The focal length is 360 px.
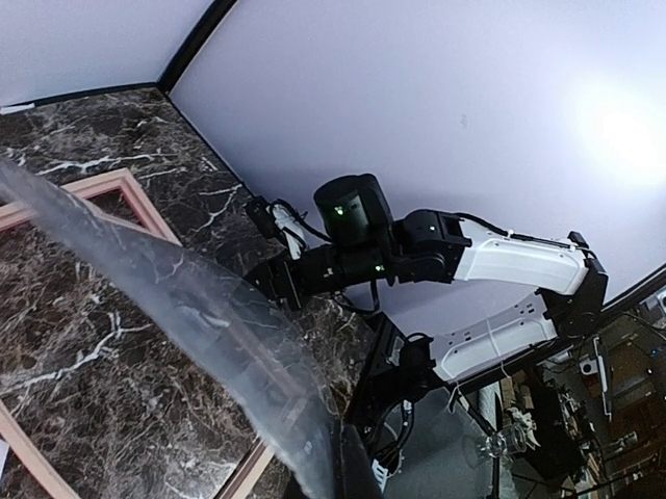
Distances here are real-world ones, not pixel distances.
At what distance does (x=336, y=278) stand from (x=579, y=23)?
0.614 metres

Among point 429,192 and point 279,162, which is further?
point 279,162

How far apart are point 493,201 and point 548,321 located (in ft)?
0.877

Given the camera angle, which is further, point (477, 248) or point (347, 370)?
point (347, 370)

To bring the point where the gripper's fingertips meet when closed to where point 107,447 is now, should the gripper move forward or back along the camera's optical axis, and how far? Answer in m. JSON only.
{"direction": "forward", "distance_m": 0.183}

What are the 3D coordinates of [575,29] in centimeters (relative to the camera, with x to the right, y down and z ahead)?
(44.3, -38.9, 43.3)

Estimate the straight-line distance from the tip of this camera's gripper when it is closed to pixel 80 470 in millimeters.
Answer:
320

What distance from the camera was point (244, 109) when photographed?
69.0 cm

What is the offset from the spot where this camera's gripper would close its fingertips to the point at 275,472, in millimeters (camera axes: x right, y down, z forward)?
(-65, 230, 302)

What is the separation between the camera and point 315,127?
0.661m

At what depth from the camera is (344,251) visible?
409 mm

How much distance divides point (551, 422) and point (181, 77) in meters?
3.579

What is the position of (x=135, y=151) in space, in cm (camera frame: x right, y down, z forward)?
(-31.2, -16.5, 52.1)

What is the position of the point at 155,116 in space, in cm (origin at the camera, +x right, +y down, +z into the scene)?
(-32.2, -25.6, 59.8)

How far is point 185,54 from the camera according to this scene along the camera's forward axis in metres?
0.657

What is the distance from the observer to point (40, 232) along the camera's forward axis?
335 millimetres

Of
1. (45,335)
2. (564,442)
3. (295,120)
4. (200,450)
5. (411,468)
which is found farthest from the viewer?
(564,442)

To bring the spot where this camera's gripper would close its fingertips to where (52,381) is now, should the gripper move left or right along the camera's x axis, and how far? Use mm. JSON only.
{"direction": "left", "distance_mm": 275}

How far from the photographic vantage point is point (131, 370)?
344 millimetres

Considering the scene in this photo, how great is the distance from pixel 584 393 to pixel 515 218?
17.886 feet

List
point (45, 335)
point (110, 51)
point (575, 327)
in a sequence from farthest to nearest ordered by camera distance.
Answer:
point (110, 51)
point (575, 327)
point (45, 335)

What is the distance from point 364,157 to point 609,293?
599 mm

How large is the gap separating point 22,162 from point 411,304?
2.506 feet

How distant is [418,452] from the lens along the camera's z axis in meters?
0.603

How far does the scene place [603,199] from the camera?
532mm

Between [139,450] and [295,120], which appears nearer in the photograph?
[139,450]

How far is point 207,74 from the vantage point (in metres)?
0.684
